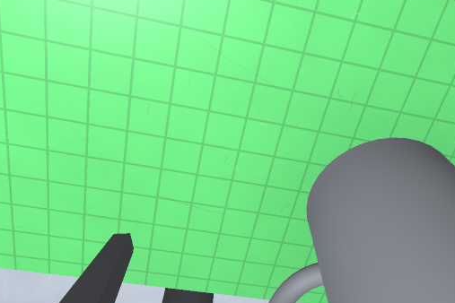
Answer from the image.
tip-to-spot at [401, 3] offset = right: 4.7 cm, then up: 6.6 cm, then forward: 5.3 cm
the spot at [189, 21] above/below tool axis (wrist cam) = up: 6.0 cm
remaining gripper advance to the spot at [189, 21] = 5.1 cm
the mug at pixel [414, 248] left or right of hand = right
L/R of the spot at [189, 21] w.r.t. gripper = left
